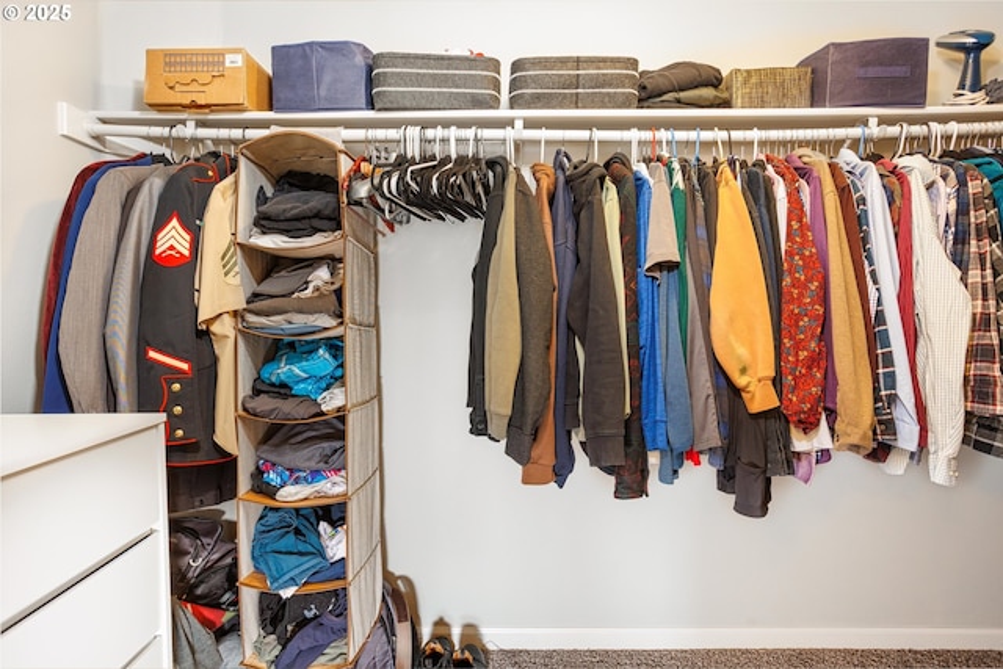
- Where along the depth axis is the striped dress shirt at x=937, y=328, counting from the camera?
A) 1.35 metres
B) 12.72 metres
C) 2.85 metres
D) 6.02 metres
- A
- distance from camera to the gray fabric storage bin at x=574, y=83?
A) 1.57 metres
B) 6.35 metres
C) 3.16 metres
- A
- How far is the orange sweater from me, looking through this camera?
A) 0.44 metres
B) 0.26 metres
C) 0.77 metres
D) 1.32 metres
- D
